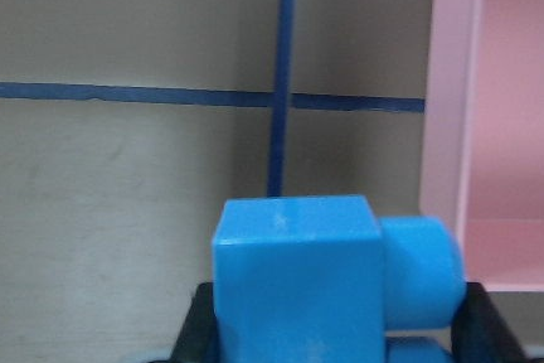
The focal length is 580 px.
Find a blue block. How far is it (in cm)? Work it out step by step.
Pixel: (299, 261)
Edge pixels: (215, 298), (382, 296)
Size in the image = √((382 - 215)² + (298 - 296)²) = 167 px
Actual size ≈ 3.6 cm
Distance = focal length · actual size / size in the image = 580 · 3.6 / 167 = 12.5 cm
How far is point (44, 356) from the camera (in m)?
0.393
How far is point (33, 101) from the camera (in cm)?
38.3
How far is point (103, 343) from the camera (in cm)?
39.6
